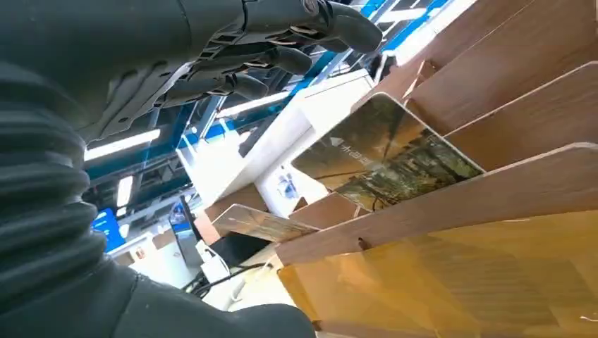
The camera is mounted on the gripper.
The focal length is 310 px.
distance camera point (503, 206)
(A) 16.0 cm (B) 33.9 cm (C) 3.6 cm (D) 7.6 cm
D
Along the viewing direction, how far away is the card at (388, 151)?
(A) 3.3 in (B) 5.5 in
A
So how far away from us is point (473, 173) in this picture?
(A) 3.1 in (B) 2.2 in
A
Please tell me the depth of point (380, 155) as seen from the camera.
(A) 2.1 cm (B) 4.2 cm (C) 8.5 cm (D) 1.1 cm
C
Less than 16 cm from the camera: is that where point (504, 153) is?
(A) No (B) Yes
B
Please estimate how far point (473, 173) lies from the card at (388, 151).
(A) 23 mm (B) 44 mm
A
